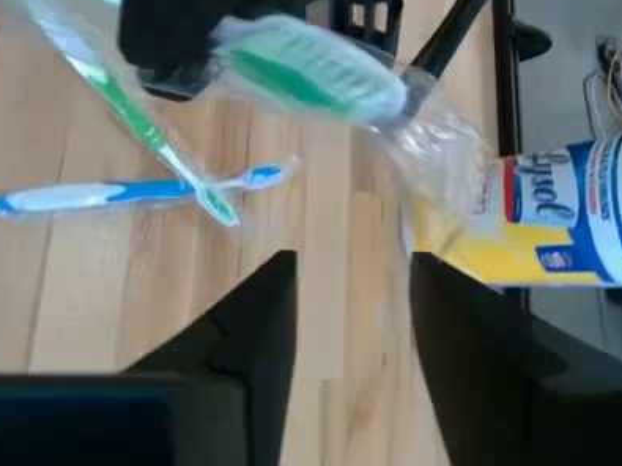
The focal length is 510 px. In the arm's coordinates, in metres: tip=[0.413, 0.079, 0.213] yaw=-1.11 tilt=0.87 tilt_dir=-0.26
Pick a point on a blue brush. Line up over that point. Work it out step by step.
Blue brush: at (117, 194)
Going straight down, the gripper lands at: (73, 295)
Offset right in the image ~ 0.015 m
Offset up in the image ~ 0.058 m
Image right, in the arm's axes = (cos(yaw), sin(yaw)) = (cos(-1.11), sin(-1.11)) = (0.445, -0.896)
Image up, in the arm's axes = (-sin(yaw), cos(yaw)) = (0.896, 0.445)
Move = offset right * image right + offset up * image up = 0.015 * (0.445, -0.896) + 0.058 * (0.896, 0.445) = (0.059, 0.012) m
Goal = tip + move = (0.413, 0.079) + (0.059, 0.012) = (0.472, 0.091) m
Distance to move = sqrt(0.059**2 + 0.012**2) = 0.060 m
Lined up before moving (within 0.02 m)? 0.060 >= 0.02, so no
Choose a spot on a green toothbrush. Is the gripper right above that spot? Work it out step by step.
Green toothbrush: at (306, 70)
Going straight down, the gripper lands at: (73, 295)
Offset right in the image ~ -0.030 m (as if seen from straight overhead; perspective puts the point's pixel right of the landing spot)
Offset up in the image ~ 0.029 m
Image right, in the arm's axes = (cos(yaw), sin(yaw)) = (cos(-1.11), sin(-1.11)) = (0.445, -0.896)
Image up, in the arm's axes = (-sin(yaw), cos(yaw)) = (0.896, 0.445)
Move = offset right * image right + offset up * image up = -0.030 * (0.445, -0.896) + 0.029 * (0.896, 0.445) = (0.013, 0.040) m
Goal = tip + move = (0.413, 0.079) + (0.013, 0.040) = (0.426, 0.119) m
Distance to move = sqrt(0.013**2 + 0.040**2) = 0.042 m
Lined up (within 0.02 m)? 0.042 >= 0.02, so no
